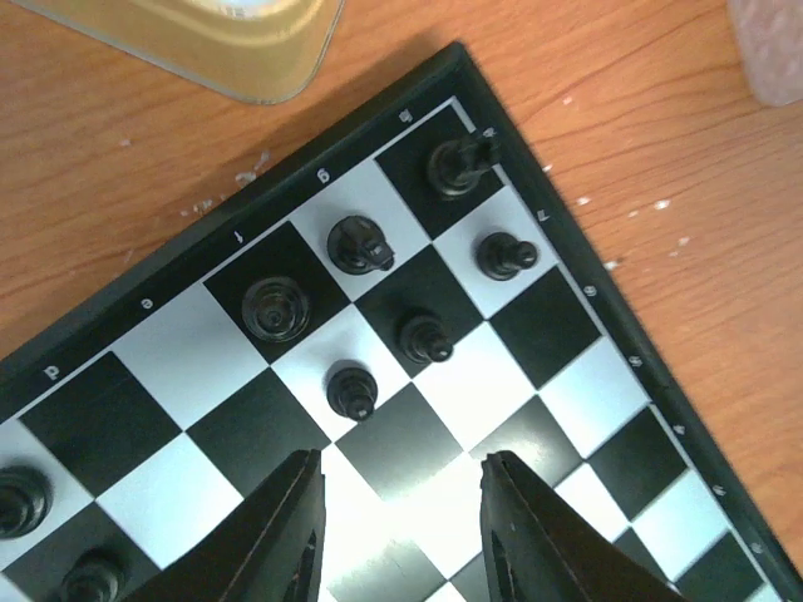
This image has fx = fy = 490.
Getting the TCP in line with the gold tin at 255,50 takes 3.7 centimeters to the left and 7.7 centimeters up.
To land the fingertips on the black pawn at 503,256, translate the gripper 3.0 centimeters to the right, 2.1 centimeters up and 7.1 centimeters forward.
For the fingers to line up with the board at 148,404, the hand should shift 7.5 centimeters to the left.
Measured along the approach axis, the fingertips are short of the board at 148,404 by 4.4 centimeters.
Along the gripper's pointing direction, the gold tin at 255,50 lies ahead of the fingertips by 6.1 centimeters.
